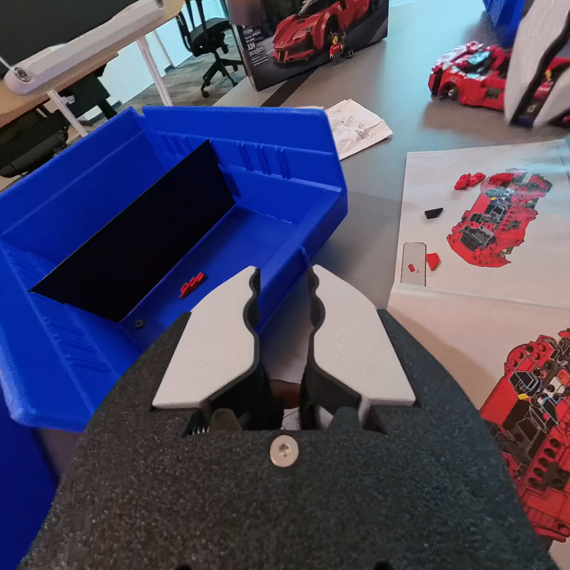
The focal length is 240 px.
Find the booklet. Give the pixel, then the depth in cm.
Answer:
[481, 277], 17.0 cm

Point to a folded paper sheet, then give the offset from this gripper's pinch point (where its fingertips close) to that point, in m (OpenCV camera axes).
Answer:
(357, 129), offset (0.093, -0.189, 0.159)

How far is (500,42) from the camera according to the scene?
33.3cm

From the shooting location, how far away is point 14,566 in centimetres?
11.6

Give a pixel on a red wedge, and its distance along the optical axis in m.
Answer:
(432, 261), 0.185 m

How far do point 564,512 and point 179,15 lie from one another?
3.659 metres

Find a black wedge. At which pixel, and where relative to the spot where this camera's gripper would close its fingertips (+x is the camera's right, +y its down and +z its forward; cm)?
[433,213], offset (13.0, -5.4, 6.4)

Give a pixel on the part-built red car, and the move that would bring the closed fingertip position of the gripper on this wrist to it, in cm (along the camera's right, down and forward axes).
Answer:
(468, 77), offset (20.3, -22.0, 11.9)

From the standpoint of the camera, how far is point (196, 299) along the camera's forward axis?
0.231m

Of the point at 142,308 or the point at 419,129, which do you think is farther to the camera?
the point at 419,129

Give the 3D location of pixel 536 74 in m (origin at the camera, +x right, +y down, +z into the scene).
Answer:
(0.156, -0.130, 0.148)

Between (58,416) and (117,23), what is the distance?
41.4cm

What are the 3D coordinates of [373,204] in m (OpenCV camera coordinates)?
(0.088, -0.080, 0.238)

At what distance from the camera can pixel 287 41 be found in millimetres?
437

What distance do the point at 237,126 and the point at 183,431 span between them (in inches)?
8.86

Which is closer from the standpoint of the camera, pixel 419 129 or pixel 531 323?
pixel 531 323

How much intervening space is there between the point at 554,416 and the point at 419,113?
1.100 feet

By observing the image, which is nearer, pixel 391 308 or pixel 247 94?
pixel 391 308

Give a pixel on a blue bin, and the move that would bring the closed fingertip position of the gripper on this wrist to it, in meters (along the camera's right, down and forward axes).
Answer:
(308, 197), offset (0.021, -0.068, 0.064)

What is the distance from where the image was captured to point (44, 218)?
0.267 m

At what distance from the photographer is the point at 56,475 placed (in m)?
0.176

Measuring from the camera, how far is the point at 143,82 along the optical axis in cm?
369.6

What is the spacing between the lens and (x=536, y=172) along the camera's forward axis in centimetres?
20.5
